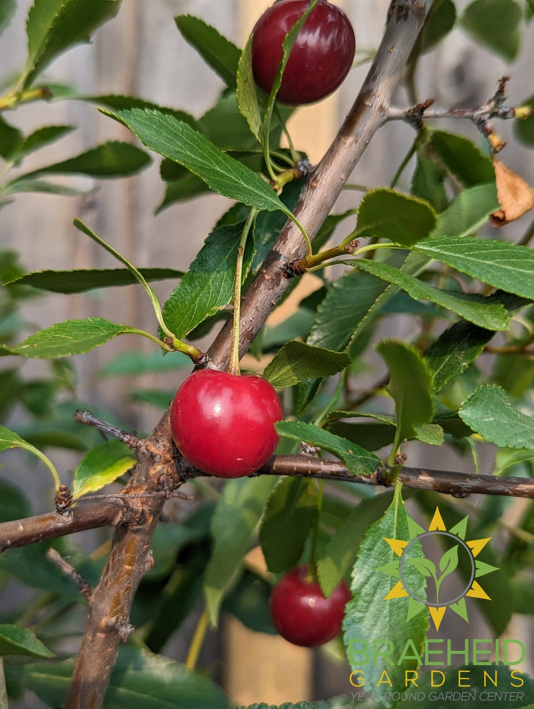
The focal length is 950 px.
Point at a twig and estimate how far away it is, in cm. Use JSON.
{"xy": [108, 429], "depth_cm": 18.0}
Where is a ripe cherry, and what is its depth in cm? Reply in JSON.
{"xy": [225, 422], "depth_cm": 16.4}
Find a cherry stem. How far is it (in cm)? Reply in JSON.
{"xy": [238, 296], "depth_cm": 17.6}
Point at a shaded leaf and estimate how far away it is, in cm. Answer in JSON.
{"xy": [201, 158], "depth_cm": 16.7}
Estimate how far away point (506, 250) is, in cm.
17.4
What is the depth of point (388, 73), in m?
0.191
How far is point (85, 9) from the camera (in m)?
0.204
